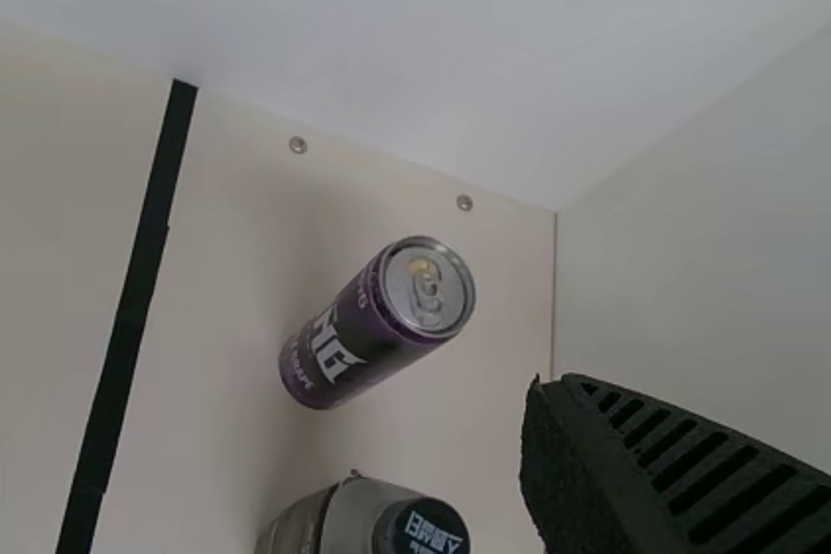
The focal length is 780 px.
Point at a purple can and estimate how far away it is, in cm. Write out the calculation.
Pixel: (406, 302)
Opposite edges: (342, 290), (410, 362)
Apparent size = √((410 - 342)² + (362 - 290)²) = 99 px
Actual size ≈ 5.1 cm
Distance = focal length × actual size / apparent size = 780 × 5.1 / 99 = 40.2 cm
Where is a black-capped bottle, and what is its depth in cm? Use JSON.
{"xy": [367, 549], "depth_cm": 34.1}
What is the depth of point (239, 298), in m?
0.514
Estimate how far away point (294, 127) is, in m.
0.571
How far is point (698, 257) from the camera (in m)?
0.477
